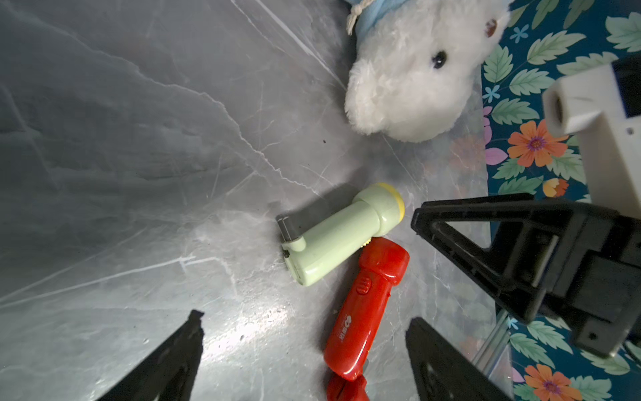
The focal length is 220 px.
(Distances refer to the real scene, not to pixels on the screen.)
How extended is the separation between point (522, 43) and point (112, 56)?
67.4 cm

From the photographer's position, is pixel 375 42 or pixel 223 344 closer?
pixel 223 344

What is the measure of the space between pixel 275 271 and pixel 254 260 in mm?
21

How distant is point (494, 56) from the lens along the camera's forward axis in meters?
0.491

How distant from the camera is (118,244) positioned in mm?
127

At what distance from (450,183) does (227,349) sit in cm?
38.4

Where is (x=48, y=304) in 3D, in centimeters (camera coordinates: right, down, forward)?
(-13.1, 4.8, 11.2)

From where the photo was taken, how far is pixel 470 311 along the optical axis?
1.347 feet

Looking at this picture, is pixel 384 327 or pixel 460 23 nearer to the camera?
pixel 460 23

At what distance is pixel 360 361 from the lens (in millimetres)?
188

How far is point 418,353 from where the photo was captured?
8.6 centimetres

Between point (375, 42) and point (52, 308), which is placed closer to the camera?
point (52, 308)

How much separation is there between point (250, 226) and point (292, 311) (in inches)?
3.13

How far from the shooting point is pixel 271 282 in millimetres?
182

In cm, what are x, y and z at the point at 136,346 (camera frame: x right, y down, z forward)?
(-10.2, 8.0, 13.2)

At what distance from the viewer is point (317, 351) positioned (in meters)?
0.209

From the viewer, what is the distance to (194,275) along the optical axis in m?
0.150
